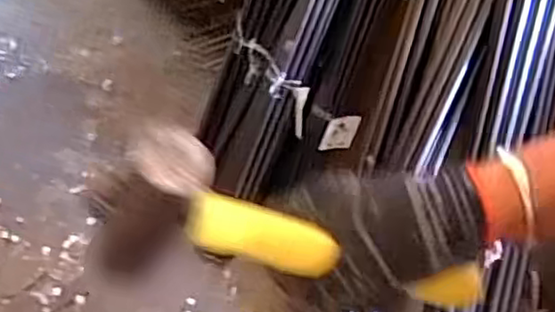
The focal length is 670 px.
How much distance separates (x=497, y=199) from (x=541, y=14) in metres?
0.821

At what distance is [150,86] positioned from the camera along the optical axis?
76.02 inches

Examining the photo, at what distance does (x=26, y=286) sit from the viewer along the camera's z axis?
1466 millimetres

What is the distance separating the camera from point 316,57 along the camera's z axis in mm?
1367

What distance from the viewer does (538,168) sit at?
1.262ft

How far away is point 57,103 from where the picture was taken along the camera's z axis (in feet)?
6.105

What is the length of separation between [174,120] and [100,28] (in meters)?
0.527

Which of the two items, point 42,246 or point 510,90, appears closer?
point 510,90

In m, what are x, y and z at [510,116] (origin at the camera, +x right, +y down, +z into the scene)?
(0.412, -0.070, 1.180)

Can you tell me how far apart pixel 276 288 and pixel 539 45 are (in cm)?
75.0

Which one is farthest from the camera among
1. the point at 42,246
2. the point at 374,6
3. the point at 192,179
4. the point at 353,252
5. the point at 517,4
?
the point at 42,246

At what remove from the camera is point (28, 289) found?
145.9 centimetres

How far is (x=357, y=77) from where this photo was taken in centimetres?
139.1

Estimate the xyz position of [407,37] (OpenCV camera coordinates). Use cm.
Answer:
(26.3, -23.9, 134.9)

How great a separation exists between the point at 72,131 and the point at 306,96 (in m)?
0.734

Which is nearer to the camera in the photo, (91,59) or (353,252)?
(353,252)

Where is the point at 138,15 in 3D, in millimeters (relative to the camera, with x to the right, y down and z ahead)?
(-472, -476, 2252)

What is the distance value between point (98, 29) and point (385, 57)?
119.2 cm

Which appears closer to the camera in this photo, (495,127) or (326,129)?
(495,127)

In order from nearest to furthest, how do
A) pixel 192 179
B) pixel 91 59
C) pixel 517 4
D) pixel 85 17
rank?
pixel 192 179
pixel 517 4
pixel 91 59
pixel 85 17

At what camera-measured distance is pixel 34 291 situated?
145.7 cm

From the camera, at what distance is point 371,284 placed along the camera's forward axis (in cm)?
35.2

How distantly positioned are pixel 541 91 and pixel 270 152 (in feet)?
1.755
